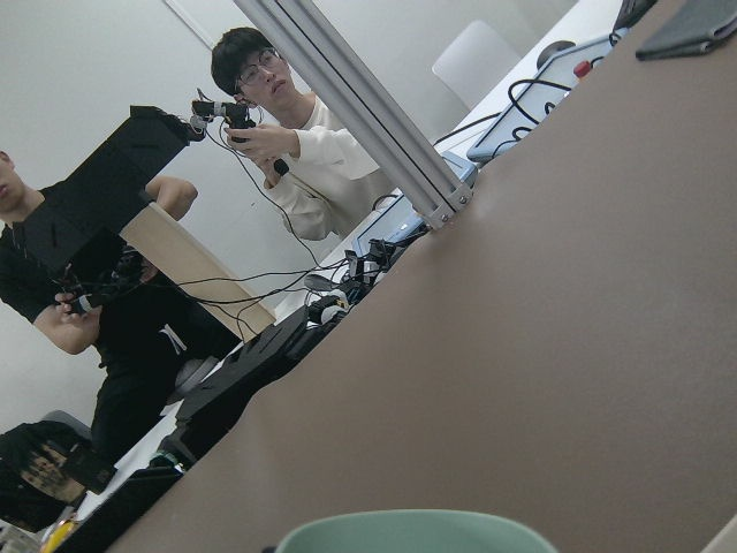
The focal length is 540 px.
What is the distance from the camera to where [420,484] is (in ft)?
1.252

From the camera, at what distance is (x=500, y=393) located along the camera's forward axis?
39.1 centimetres

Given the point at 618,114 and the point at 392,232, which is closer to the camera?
the point at 618,114

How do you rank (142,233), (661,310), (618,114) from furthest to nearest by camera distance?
(142,233)
(618,114)
(661,310)

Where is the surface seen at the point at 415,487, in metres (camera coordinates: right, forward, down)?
(0.033, 0.383, 0.149)

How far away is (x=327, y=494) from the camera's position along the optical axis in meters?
0.453

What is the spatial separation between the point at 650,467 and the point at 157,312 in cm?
162.6

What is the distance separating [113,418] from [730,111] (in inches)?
61.85

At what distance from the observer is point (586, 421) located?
32.1cm

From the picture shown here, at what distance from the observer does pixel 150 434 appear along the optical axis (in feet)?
4.372

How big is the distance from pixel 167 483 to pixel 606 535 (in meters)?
0.609

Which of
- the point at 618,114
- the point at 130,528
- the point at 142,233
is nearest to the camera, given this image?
the point at 618,114

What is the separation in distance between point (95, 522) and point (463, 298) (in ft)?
1.880

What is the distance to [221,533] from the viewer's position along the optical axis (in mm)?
529

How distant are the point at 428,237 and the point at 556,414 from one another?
381 mm

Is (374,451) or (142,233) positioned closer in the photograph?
(374,451)

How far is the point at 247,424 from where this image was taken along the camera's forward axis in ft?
2.227

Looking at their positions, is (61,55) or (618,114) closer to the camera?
(618,114)

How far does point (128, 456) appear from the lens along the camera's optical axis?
4.357 ft

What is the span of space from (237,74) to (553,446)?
4.471ft

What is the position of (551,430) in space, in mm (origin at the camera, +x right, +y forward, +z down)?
(114, 335, 94)

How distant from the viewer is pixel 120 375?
5.295 ft

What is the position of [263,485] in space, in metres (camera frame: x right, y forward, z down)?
(-0.107, 0.542, 0.208)
